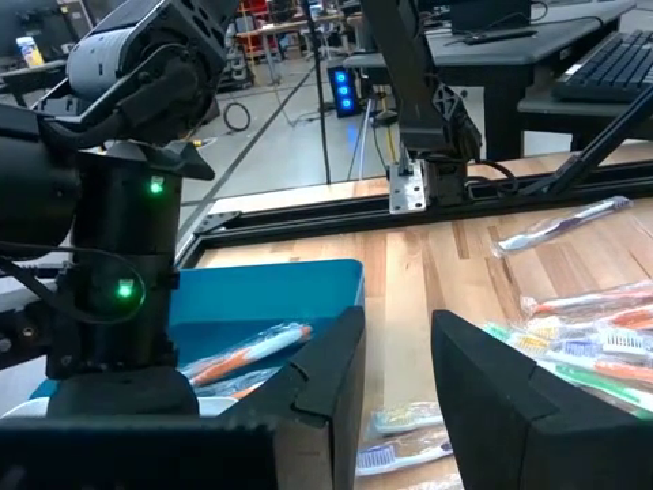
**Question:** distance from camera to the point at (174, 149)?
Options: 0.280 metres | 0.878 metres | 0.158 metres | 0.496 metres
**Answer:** 0.280 metres

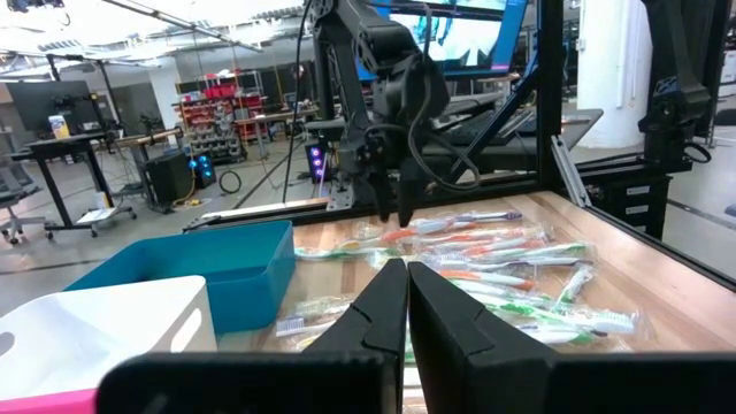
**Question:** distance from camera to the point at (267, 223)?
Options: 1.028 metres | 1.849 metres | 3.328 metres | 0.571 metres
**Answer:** 0.571 metres

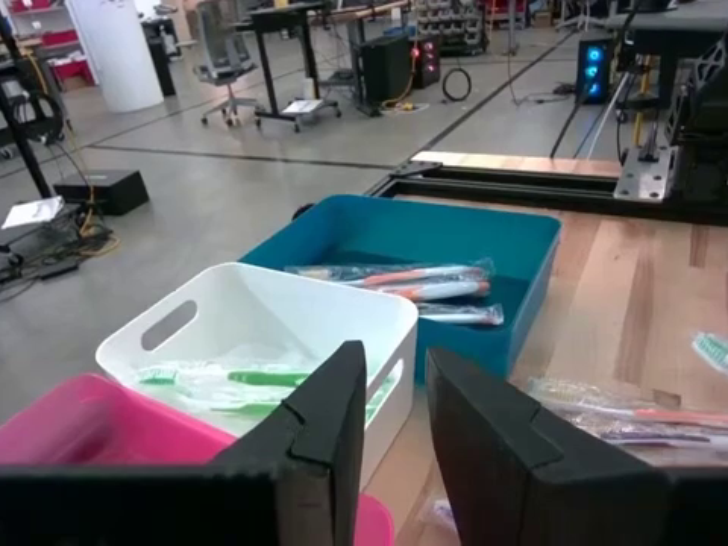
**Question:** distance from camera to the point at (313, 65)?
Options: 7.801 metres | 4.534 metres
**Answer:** 4.534 metres

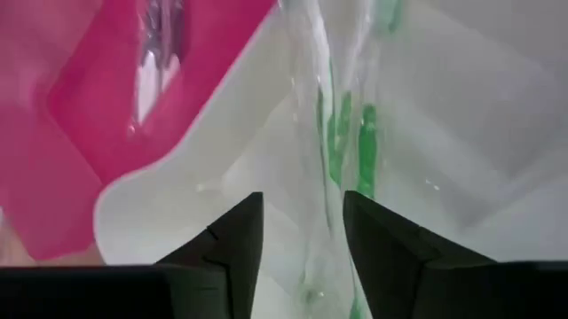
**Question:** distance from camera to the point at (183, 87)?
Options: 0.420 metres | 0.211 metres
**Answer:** 0.211 metres

